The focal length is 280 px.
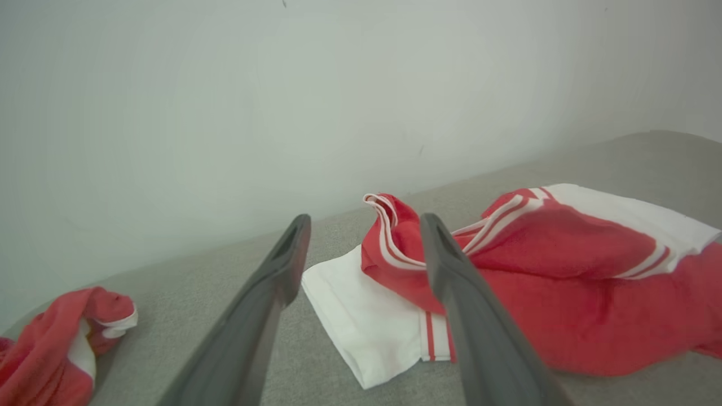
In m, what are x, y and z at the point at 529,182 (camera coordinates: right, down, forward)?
(0.235, -0.046, 0.373)

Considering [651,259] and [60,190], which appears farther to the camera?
[60,190]

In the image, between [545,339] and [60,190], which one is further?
[60,190]

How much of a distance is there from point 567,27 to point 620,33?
136 millimetres

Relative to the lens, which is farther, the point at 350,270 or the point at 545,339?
the point at 350,270

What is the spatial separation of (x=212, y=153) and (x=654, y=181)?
0.619m

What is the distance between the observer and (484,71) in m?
0.454

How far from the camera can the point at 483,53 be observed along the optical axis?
0.438m

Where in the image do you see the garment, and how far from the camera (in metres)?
(564, 281), 0.173 metres

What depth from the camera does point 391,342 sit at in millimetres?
202

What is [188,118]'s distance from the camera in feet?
1.232

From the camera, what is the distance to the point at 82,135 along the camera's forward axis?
350 millimetres

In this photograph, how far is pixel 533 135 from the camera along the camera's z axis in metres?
0.546

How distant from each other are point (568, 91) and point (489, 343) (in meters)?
0.649

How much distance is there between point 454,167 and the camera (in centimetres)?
53.4

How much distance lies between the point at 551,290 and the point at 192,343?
0.275 meters

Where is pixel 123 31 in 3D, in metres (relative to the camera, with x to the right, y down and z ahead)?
(-0.287, -0.224, 0.312)

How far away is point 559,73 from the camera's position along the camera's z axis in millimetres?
492
